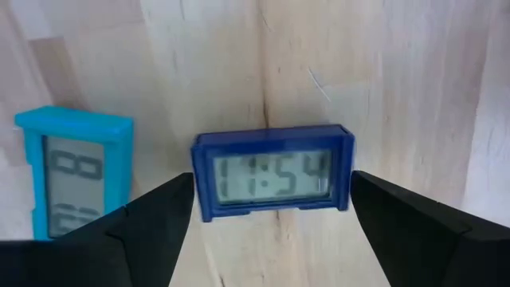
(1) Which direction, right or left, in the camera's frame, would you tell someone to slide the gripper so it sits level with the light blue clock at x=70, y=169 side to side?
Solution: Left
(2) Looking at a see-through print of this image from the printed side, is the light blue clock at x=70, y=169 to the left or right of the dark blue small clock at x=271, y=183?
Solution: Left
